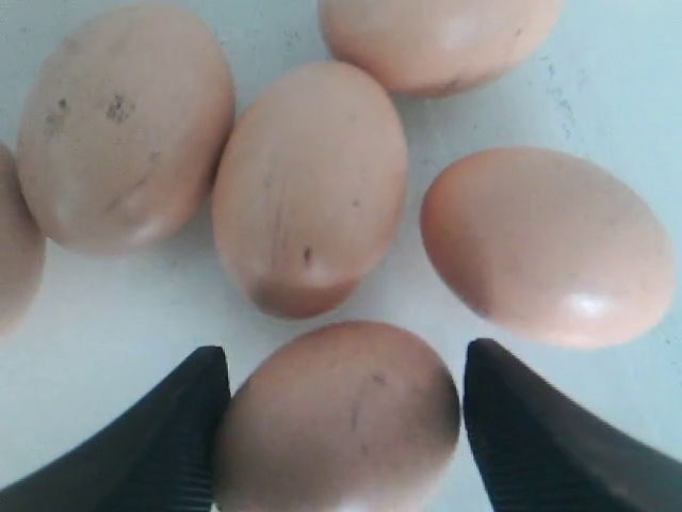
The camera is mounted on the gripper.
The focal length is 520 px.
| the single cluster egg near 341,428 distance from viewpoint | 9.3 cm |
